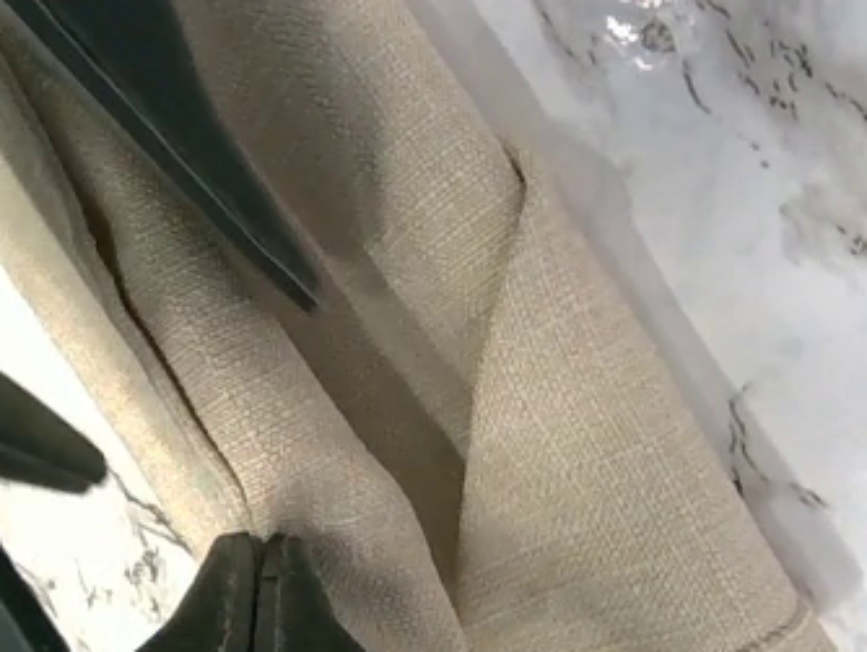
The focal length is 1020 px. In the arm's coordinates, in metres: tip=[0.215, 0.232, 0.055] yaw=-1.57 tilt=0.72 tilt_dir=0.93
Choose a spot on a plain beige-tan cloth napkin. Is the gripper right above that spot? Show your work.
Plain beige-tan cloth napkin: at (494, 471)
Spot straight below the gripper: (413, 445)
Error right in the picture ~ 0.025 m
Error up in the picture ~ 0.012 m, after correcting for the viewing angle (in raw pixels, the point is below the landing spot)
Picture right, in the arm's axes = (cos(yaw), sin(yaw)) = (cos(-1.57), sin(-1.57)) = (0.001, -1.000)
Picture up, in the arm's axes = (-sin(yaw), cos(yaw)) = (1.000, 0.001)
Move = error right * picture right + error up * picture up = 0.025 * (0.001, -1.000) + 0.012 * (1.000, 0.001) = (0.012, -0.025) m
Target = tip + move = (0.215, 0.232) + (0.012, -0.025) = (0.227, 0.207) m
Distance to move = sqrt(0.012**2 + (-0.025)**2) = 0.028 m
Lined up (within 0.02 m)? 0.028 >= 0.02, so no
